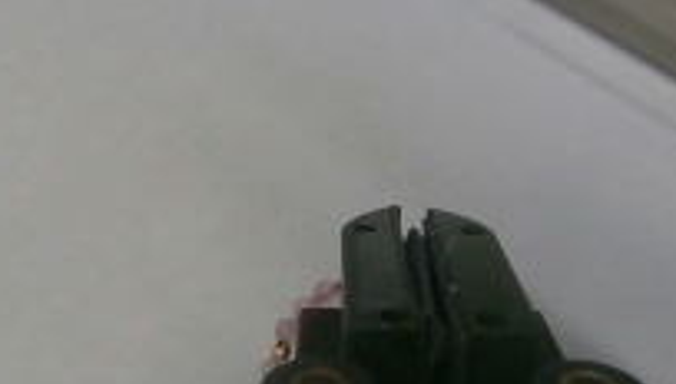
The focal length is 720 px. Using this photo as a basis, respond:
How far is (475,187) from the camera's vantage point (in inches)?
6.77

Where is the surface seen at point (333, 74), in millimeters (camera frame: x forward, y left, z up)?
(192, 1, 31)

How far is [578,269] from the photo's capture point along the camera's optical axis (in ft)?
0.522

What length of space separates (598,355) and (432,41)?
9.2 centimetres

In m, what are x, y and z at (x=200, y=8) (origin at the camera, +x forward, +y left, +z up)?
(0.208, 0.039, 0.052)

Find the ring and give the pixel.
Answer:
[286,329]

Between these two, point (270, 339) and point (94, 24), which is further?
point (94, 24)

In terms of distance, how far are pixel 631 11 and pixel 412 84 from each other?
0.058 m

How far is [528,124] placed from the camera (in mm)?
179

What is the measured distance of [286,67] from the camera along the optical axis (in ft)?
0.638

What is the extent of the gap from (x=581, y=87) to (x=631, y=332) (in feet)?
0.213

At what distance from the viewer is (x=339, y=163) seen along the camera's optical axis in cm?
17.8

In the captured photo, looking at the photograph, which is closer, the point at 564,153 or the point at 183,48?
the point at 564,153

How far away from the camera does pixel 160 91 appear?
0.194 meters

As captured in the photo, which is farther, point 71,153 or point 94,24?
point 94,24

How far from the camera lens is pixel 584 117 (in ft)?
0.587

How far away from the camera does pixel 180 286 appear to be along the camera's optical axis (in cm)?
16.6

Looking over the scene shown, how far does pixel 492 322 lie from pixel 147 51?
0.493 ft
